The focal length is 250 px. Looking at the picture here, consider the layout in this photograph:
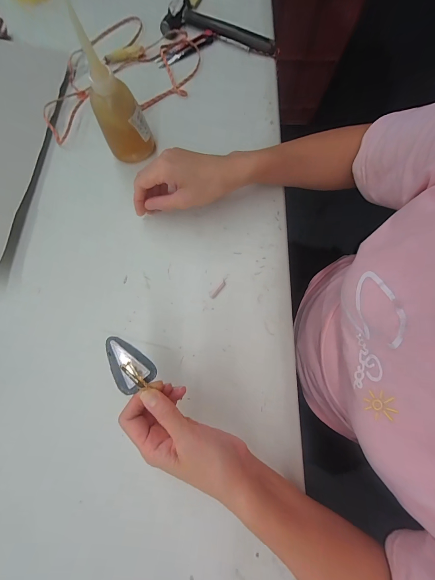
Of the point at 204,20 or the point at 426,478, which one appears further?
the point at 204,20

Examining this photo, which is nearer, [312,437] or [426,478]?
[426,478]

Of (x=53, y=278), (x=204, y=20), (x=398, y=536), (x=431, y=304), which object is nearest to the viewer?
(x=431, y=304)

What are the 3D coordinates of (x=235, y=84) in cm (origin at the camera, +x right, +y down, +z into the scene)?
(2.9, -33.6, 41.6)

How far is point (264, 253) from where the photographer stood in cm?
36.3

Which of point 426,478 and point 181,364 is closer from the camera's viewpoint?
point 426,478

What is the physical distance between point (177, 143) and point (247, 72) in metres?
0.160

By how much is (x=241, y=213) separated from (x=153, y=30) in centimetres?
54.2

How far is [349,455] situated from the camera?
1.375ft

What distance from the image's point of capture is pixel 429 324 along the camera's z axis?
0.208 m

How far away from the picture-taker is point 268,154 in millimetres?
321

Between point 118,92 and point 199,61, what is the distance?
8.13 inches

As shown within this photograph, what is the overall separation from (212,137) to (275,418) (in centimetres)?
44.0

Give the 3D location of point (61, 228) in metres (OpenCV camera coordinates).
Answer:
(-0.226, -0.089, 0.369)

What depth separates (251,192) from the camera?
1.249ft

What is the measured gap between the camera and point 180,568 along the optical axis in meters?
0.302

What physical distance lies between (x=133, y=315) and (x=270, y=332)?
0.190 metres

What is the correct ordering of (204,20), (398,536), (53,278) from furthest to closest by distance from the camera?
(204,20) > (53,278) > (398,536)

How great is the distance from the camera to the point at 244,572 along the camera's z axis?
0.953 ft

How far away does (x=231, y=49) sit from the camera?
0.428m

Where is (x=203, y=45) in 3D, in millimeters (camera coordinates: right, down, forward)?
(-24, -418, 435)

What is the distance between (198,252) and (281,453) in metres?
0.278

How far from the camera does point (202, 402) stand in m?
0.325
